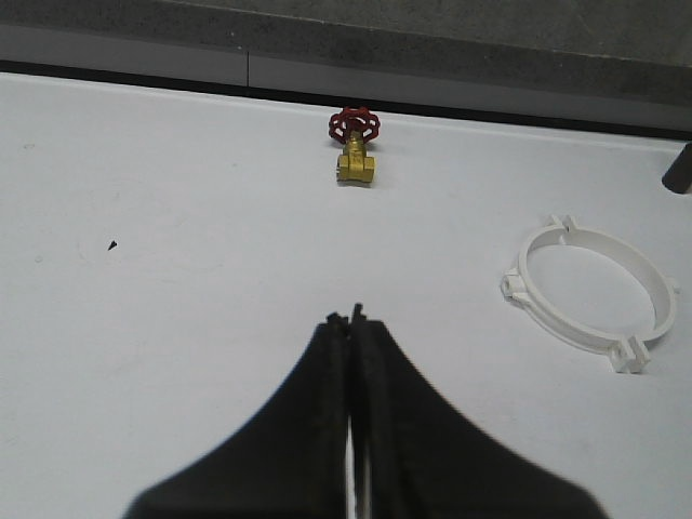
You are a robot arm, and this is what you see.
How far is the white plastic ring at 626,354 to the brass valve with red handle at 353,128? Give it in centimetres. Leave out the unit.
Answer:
31.1
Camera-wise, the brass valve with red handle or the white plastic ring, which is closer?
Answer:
white plastic ring
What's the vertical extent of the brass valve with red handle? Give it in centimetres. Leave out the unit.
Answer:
4.1
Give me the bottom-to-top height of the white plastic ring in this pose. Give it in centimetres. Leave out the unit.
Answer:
1.8
